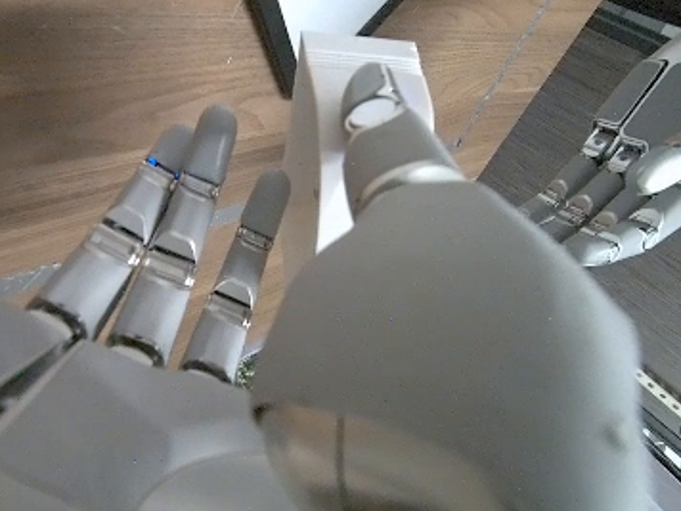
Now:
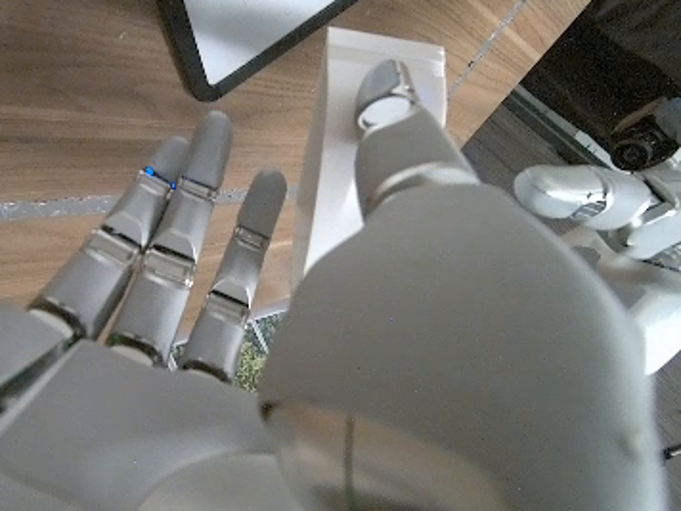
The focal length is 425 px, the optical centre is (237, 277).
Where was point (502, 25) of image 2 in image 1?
out of view
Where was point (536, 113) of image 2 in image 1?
[624, 24]
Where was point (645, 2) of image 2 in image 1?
out of view
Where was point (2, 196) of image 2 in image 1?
hidden
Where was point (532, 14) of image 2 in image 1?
out of view
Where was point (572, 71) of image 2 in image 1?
out of view
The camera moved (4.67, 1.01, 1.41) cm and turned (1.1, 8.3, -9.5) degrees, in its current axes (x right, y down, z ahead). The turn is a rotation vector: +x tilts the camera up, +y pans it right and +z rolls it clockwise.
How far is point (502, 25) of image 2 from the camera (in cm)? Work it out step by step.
In image 1: out of view, so can't triangulate
Depth by eye ≈ 53.9 cm
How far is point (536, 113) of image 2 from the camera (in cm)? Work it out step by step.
In image 1: (624, 24)
Lens distortion: small, but non-square pixels can throw off triangulation
Depth by eye ≈ 162.0 cm
